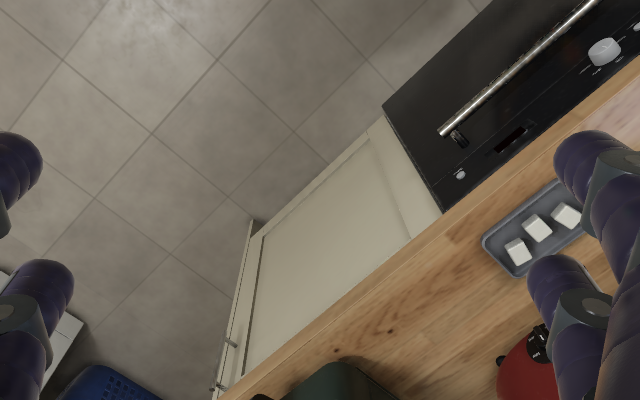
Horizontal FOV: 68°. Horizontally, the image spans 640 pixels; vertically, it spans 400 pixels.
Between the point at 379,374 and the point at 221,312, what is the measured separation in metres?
1.176

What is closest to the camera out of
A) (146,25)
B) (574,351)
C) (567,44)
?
(574,351)

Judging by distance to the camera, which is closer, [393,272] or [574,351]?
[574,351]

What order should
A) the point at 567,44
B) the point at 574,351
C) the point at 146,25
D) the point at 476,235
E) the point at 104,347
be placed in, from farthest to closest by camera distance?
the point at 104,347 → the point at 146,25 → the point at 567,44 → the point at 476,235 → the point at 574,351

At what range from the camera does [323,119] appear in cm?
154.5

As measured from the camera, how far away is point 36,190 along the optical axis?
161.9cm

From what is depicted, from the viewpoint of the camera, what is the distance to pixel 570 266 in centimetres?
15.5

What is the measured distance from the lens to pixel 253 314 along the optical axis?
3.730 ft

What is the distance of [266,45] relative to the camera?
144.1 centimetres

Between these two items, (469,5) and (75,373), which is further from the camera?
(75,373)

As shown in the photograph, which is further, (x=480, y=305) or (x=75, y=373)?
(x=75, y=373)

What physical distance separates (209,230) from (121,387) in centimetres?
80.8

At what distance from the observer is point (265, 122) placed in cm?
154.3

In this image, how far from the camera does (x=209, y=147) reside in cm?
157.4

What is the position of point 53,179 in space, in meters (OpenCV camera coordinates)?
(-0.908, -0.070, 1.604)

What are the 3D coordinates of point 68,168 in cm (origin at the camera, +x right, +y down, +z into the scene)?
(-84.9, -10.6, 158.9)

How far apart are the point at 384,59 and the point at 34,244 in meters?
1.397

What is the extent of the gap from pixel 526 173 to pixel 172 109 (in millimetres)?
1177

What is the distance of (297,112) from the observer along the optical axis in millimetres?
1533

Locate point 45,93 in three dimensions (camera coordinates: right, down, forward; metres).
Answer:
(-0.863, -0.335, 1.481)

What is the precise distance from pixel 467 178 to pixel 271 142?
900 mm

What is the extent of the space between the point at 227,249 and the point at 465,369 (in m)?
1.112

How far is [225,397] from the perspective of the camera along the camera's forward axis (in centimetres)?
85.3
